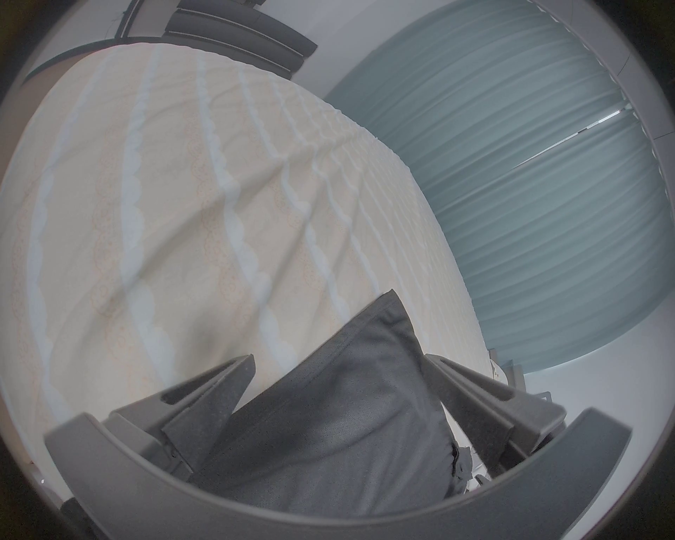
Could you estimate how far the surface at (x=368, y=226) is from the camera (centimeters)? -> Approx. 28.4 centimeters.
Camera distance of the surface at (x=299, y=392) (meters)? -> Approx. 0.113 meters.
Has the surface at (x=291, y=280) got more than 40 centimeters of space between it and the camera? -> No.
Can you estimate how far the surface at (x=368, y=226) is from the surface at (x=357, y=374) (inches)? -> Approx. 8.4 inches.
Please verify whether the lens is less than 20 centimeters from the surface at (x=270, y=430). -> Yes.
